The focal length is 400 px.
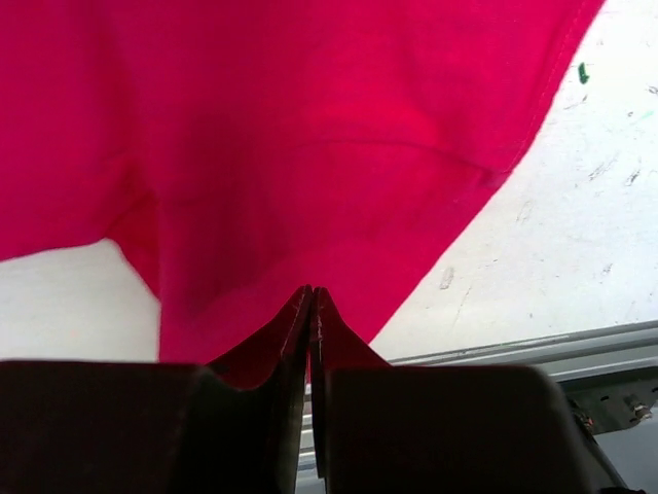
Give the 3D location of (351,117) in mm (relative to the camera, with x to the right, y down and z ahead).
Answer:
(8, -48, 143)

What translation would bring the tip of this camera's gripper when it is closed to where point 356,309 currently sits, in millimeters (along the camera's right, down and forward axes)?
(20, 11, 51)

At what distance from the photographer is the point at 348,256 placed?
7.09 inches

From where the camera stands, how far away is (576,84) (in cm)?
15.1

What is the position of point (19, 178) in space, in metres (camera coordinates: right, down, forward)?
(-0.106, -0.025, 0.135)

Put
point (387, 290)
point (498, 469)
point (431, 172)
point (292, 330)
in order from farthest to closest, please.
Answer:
1. point (387, 290)
2. point (431, 172)
3. point (292, 330)
4. point (498, 469)

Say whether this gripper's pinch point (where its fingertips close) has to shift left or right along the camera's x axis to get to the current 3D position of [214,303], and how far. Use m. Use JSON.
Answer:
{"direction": "left", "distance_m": 0.045}

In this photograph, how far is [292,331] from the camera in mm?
99

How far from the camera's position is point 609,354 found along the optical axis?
267mm

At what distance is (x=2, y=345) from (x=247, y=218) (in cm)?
13.0

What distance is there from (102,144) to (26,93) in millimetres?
24

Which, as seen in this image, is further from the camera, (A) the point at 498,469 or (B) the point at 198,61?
(B) the point at 198,61

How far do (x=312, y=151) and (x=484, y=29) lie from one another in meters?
0.071

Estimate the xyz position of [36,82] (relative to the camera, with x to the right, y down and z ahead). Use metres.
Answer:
(-0.088, -0.051, 0.119)

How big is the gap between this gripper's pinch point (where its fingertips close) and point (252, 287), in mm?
40

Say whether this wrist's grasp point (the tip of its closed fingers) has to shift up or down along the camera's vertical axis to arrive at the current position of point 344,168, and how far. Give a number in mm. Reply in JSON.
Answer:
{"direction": "up", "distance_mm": 49}

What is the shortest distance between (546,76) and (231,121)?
11.5 centimetres

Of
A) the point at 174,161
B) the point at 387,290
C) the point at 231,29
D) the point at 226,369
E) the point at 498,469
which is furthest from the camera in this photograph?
the point at 387,290

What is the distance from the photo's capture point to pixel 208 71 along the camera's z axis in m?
0.125

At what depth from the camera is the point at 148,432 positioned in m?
0.030

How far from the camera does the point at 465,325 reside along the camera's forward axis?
0.740ft

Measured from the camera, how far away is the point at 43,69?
0.118 metres

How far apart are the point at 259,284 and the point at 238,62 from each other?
0.298 ft

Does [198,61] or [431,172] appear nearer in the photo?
[198,61]

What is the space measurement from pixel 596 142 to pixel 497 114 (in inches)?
2.03

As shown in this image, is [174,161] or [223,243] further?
[223,243]

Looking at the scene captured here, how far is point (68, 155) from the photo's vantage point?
134mm
